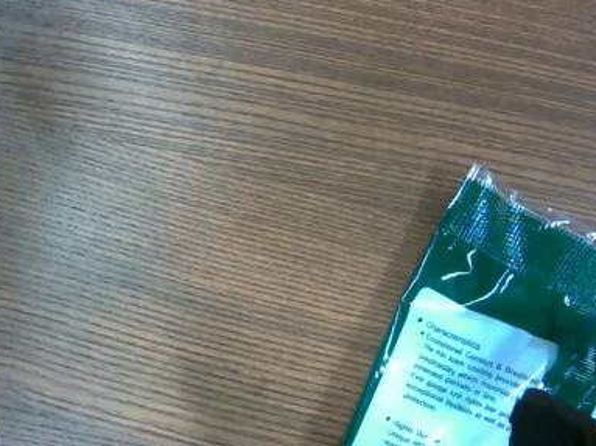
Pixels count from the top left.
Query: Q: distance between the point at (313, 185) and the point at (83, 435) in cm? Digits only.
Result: 12.3
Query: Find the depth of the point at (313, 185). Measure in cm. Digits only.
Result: 18.3
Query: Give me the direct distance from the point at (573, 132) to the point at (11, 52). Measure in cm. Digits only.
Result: 20.5
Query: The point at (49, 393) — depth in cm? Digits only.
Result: 17.2
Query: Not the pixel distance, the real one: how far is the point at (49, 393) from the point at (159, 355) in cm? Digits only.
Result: 4.2
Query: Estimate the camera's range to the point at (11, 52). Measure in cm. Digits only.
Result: 17.4
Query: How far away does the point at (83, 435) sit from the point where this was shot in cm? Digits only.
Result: 17.3
